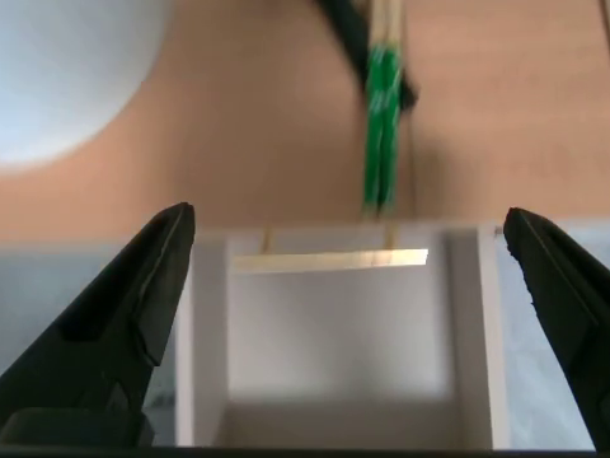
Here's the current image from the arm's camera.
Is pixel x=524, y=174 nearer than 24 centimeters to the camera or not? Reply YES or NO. YES.
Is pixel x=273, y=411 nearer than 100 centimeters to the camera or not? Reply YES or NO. YES.
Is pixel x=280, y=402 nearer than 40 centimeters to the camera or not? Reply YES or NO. NO.
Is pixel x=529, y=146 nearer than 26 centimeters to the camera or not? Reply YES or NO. YES.
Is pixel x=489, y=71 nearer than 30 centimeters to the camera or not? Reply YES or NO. YES.
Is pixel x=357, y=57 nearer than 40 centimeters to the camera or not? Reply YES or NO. YES.
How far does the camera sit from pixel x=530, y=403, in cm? 83.8 centimeters.
